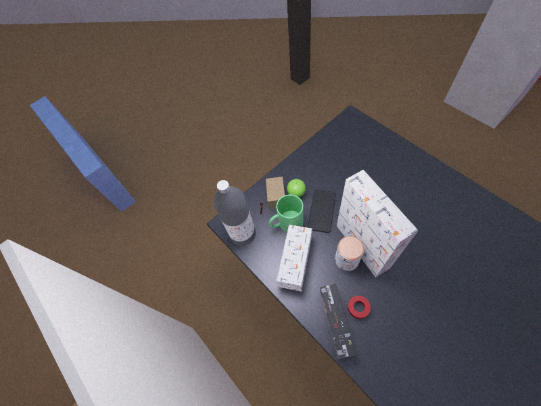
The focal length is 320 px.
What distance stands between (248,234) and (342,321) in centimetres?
37.6

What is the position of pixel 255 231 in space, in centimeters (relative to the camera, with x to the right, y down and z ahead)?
(-4.9, 9.5, 109.6)

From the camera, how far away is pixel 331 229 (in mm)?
1074

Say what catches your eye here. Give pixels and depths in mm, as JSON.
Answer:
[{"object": "bottle", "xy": [234, 214], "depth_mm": 878}, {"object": "phone", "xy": [322, 211], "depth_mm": 1099}, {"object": "box", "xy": [337, 321], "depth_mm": 896}]

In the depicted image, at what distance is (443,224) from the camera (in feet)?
3.429

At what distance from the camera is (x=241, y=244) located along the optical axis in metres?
1.065

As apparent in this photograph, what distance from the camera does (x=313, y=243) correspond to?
105.5cm

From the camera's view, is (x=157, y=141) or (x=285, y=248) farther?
(x=157, y=141)

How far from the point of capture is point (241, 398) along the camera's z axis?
1.452m

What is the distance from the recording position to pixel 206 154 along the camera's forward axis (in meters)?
2.287

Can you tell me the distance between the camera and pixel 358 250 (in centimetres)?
91.6

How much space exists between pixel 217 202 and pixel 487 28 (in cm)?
191.7

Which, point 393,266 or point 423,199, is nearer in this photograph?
point 393,266

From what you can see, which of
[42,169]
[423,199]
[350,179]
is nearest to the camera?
[350,179]

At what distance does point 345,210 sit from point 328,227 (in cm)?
14.3

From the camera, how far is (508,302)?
91.5 cm

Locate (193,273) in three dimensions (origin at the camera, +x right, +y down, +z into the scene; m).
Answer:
(-0.445, 0.410, 1.868)

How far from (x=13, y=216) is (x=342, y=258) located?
232.5 cm
